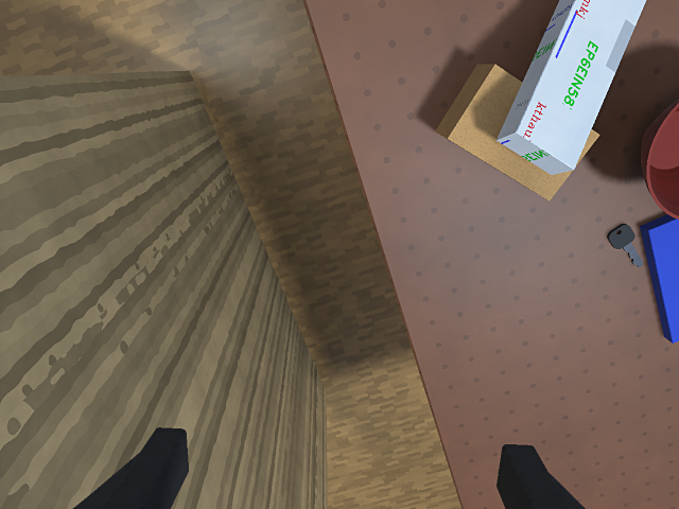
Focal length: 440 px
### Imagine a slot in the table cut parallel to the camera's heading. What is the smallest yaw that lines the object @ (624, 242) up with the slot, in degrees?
about 36°

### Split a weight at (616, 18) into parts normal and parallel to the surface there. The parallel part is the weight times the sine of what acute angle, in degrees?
about 25°

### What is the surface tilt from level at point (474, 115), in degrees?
about 0°

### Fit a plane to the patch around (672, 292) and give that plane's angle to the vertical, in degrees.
about 90°

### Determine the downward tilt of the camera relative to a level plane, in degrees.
about 67°

